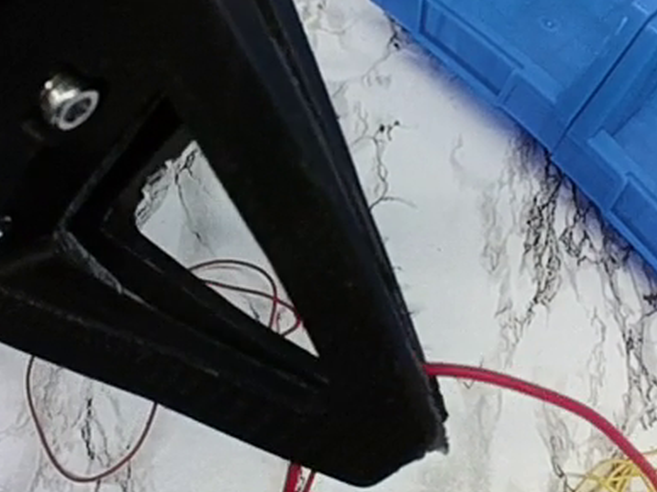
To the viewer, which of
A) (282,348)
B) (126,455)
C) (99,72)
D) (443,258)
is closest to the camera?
(99,72)

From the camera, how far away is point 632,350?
0.29 metres

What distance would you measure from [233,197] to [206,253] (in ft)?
0.79

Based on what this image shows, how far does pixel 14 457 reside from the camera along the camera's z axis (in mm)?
244

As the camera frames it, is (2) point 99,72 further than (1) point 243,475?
No

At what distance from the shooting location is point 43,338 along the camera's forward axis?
0.07 m

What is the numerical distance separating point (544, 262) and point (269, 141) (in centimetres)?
27.8

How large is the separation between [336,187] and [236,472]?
8.62 inches

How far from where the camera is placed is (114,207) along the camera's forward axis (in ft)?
0.29

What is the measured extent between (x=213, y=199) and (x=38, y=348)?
24.4cm

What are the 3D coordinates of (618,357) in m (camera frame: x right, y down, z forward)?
(0.157, 0.060, 0.287)

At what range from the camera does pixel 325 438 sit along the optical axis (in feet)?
0.25

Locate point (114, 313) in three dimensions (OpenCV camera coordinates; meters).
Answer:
(-0.028, 0.009, 0.074)

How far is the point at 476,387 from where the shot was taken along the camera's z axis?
27.6 centimetres

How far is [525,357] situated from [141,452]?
19.4 centimetres

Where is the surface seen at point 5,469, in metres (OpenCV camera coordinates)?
(-0.155, 0.111, 0.241)

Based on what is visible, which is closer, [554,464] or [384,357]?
[384,357]

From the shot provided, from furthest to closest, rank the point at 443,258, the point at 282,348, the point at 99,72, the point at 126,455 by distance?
1. the point at 443,258
2. the point at 126,455
3. the point at 282,348
4. the point at 99,72

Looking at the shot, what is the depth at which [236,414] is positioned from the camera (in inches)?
2.96

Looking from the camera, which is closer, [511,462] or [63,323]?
[63,323]

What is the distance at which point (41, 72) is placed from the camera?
0.06 metres

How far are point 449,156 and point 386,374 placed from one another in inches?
10.94

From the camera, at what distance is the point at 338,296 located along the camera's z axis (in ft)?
0.22
